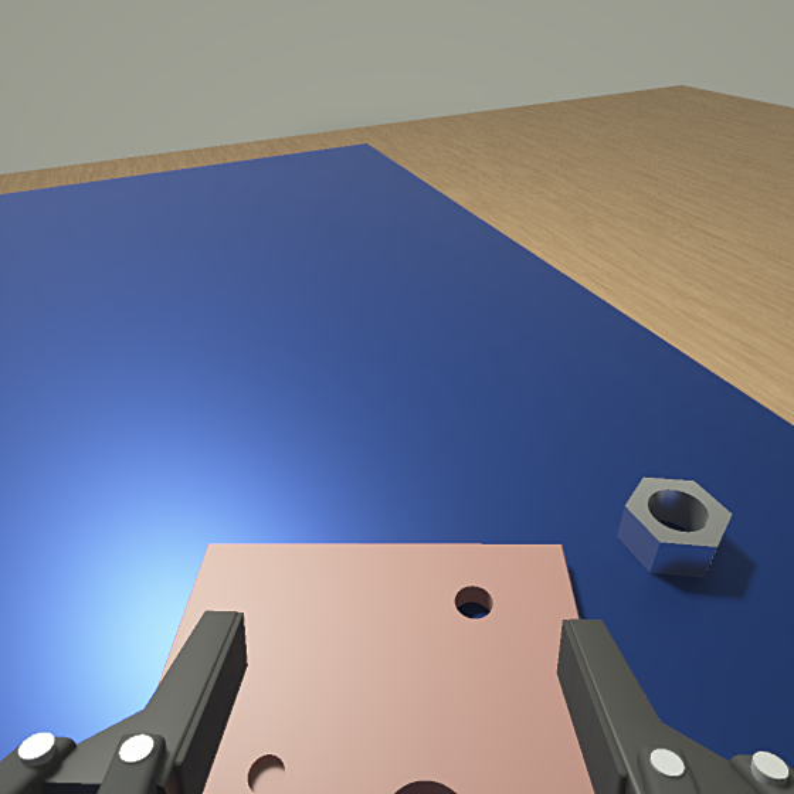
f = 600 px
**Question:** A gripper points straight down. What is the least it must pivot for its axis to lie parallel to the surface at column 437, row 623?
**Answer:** 90 degrees

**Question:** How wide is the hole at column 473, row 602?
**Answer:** 0.013m

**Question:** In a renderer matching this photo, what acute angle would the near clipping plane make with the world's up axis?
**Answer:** 36 degrees

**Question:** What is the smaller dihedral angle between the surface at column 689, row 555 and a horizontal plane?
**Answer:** 90 degrees

